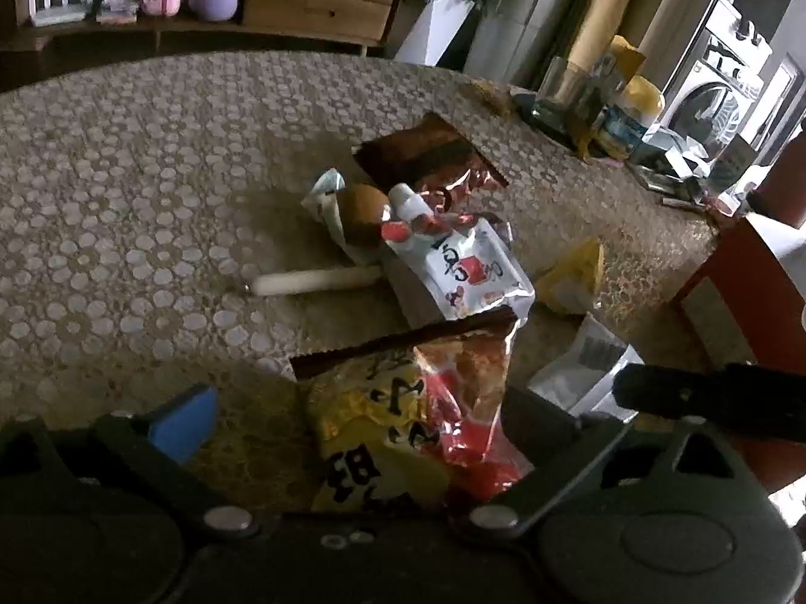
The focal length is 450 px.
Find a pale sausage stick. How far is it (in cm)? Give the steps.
Location: (311, 281)
Opposite edges: (250, 287), (382, 274)
Span in pixels = sqrt((382 - 250)**2 + (287 - 274)**2) = 133 px
Actual span ~ 7.2 cm
Distance = focal length * actual span / span in pixels = 450 * 7.2 / 133 = 24.4 cm
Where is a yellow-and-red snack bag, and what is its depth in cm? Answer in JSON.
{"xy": [402, 416], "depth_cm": 13.8}
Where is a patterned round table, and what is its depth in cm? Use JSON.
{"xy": [69, 210], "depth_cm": 23.5}
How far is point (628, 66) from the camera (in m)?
0.385
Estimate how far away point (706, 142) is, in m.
1.605
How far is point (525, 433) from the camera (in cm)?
11.0
